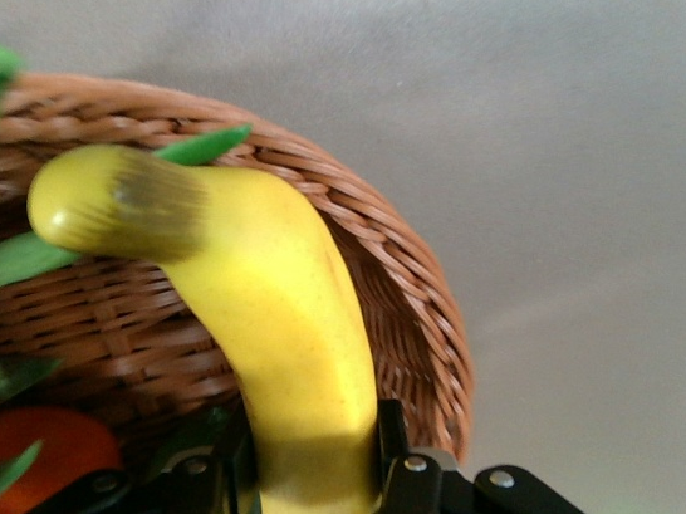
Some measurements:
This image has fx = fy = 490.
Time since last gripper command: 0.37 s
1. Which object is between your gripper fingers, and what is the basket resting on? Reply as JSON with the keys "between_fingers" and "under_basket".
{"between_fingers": "banana", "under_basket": "grey surface"}
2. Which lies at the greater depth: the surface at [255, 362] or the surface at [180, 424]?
The surface at [180, 424]
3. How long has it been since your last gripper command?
0.37 s
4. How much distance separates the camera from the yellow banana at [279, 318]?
4.2 inches
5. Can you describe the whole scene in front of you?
A yellow banana, which looks like a toy or imitation one, is between the black fingers of my gripper, over a brown woven basket. Some green leaf-like pieces and a round orange-red object are also at the basket. The basket sits on a plain grey surface.
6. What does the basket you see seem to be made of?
Woven wicker or rattan
